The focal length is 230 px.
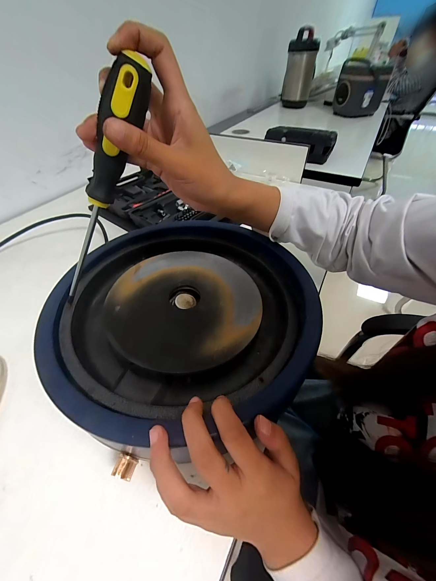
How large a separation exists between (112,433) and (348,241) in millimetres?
331

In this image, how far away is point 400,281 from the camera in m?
0.296

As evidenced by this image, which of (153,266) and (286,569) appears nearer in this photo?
(286,569)

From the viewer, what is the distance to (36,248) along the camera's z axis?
46.0 cm

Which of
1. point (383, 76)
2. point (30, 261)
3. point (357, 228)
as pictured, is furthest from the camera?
point (383, 76)

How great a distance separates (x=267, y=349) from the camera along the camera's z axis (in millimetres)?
264

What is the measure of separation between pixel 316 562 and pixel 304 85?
1.755 m

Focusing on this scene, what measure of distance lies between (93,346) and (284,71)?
1.757 m

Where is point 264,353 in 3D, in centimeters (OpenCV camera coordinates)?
(5.1, 7.0, 26.1)

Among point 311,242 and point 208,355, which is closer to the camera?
point 208,355

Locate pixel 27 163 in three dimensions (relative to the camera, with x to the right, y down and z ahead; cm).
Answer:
(-43.9, -29.3, 54.1)

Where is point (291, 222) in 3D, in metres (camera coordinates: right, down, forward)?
(0.087, -0.081, 0.279)

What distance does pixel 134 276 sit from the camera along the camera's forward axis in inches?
11.87

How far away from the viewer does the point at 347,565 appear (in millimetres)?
185

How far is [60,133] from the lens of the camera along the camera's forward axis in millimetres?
509

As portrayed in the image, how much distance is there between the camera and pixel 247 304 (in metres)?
0.281

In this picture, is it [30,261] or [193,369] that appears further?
[30,261]

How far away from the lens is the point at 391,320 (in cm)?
47.9

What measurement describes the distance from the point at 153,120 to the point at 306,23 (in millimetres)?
1464

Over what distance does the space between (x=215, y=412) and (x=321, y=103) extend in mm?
1892

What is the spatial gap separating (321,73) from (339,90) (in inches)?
16.21

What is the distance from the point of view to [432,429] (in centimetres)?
23.0

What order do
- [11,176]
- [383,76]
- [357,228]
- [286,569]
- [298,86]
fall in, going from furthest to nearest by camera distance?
[298,86]
[383,76]
[11,176]
[357,228]
[286,569]
